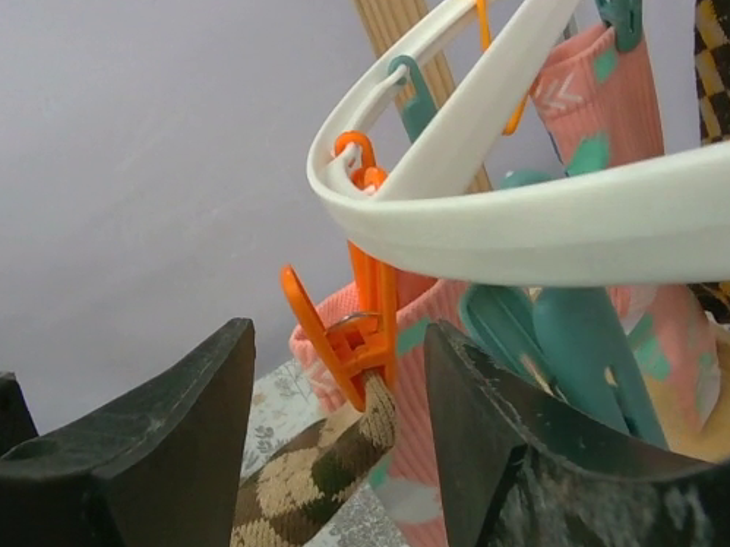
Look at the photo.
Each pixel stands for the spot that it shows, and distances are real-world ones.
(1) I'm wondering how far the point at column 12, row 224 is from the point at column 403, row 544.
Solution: 52.7 cm
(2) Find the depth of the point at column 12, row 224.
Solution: 68.0 cm
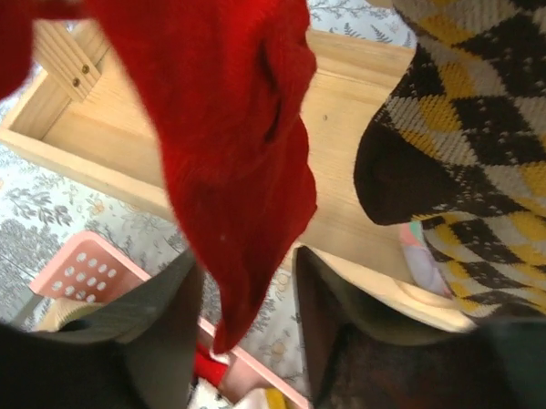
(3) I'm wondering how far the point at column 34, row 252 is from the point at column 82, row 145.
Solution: 13.3 cm
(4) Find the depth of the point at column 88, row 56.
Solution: 47.7 cm
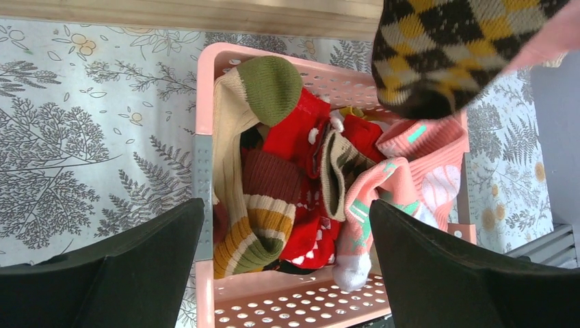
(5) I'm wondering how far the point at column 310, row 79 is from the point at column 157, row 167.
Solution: 15.1 cm
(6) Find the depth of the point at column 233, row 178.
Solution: 25.2 cm
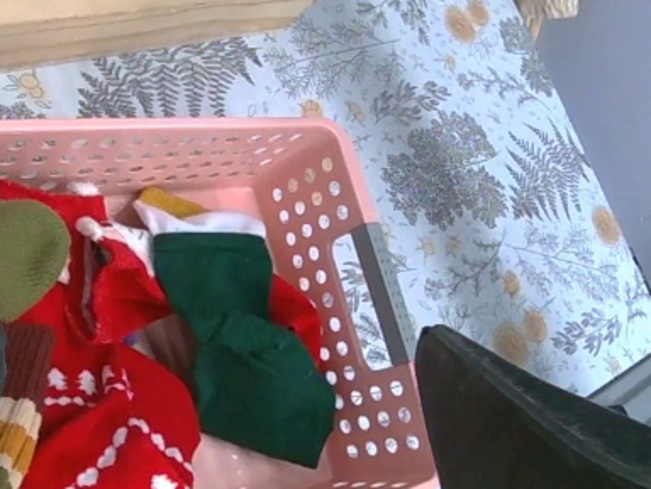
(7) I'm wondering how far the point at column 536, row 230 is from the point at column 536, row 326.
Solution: 9.3 cm
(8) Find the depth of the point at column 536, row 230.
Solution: 67.1 cm
